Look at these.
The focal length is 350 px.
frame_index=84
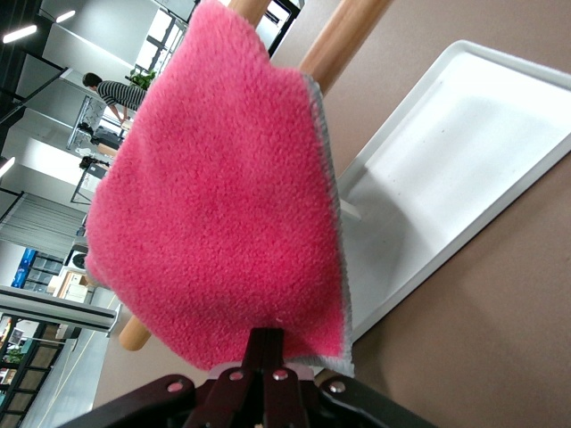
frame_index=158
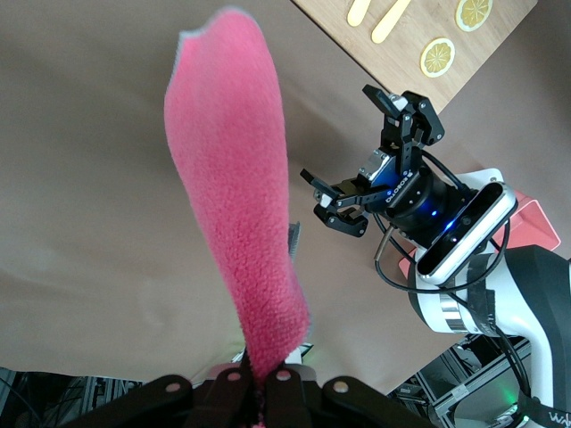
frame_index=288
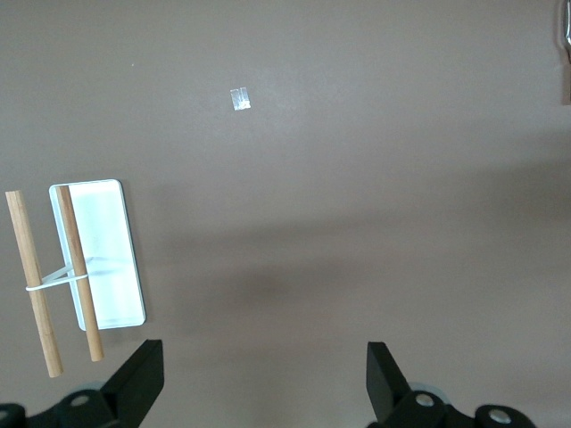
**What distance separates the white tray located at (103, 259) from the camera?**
about 54.9 cm

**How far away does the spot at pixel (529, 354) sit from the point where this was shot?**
about 61.1 cm

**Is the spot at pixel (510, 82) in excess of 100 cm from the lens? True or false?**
false

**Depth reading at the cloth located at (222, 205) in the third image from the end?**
about 14.4 cm

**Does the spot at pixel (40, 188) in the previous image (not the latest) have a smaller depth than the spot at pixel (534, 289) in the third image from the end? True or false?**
false

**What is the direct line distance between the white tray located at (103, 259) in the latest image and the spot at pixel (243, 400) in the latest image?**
about 34.1 cm

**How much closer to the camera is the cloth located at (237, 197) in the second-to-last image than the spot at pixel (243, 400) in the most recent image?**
47.2 cm

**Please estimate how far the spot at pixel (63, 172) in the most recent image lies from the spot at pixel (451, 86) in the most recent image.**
about 60.7 cm

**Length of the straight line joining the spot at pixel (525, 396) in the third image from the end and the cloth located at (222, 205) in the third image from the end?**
about 13.3 cm

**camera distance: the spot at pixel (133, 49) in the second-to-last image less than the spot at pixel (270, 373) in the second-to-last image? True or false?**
false

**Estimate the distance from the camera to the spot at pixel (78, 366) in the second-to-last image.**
about 77.1 cm

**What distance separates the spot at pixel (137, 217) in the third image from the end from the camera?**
about 15.8 cm

